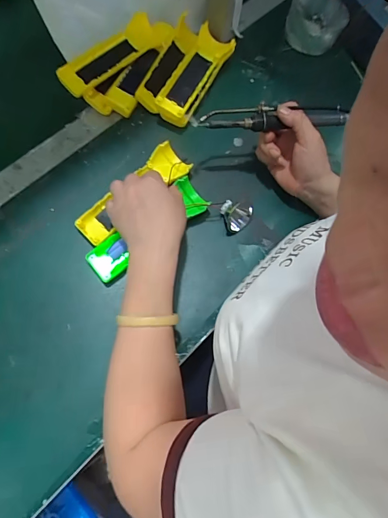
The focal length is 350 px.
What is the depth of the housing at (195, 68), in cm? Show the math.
Edges: (232, 39), (177, 127)
Real size across the line of sight ≈ 15.0 cm
Apparent size = √((232 − 177)² + (127 − 39)²) = 104 px
Distance from the camera = focal length × real size / apparent size = 350 × 15.0 / 104 = 50.5 cm
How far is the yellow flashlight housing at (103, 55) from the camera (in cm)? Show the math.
Edges: (64, 86), (151, 25)
Real size across the line of sight ≈ 14.3 cm
Apparent size = √((151 − 64)² + (86 − 25)²) = 106 px
Distance from the camera = focal length × real size / apparent size = 350 × 14.3 / 106 = 47.2 cm
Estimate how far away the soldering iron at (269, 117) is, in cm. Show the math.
Edges: (192, 118), (348, 118)
Real size across the line of sight ≈ 18.8 cm
Apparent size = 348 − 192 = 156 px
Distance from the camera = focal length × real size / apparent size = 350 × 18.8 / 156 = 42.2 cm
